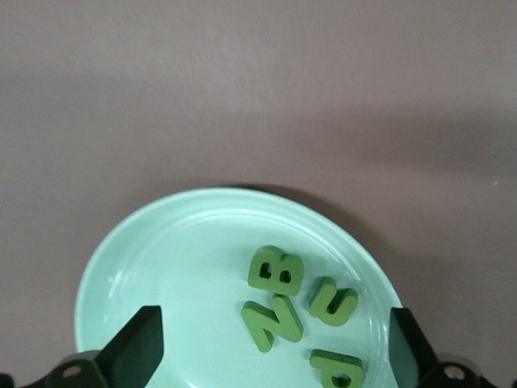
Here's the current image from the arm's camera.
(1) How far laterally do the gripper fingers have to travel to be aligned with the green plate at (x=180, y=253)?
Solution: 6.3 cm left
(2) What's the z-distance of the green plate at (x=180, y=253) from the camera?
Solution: About 23.7 cm
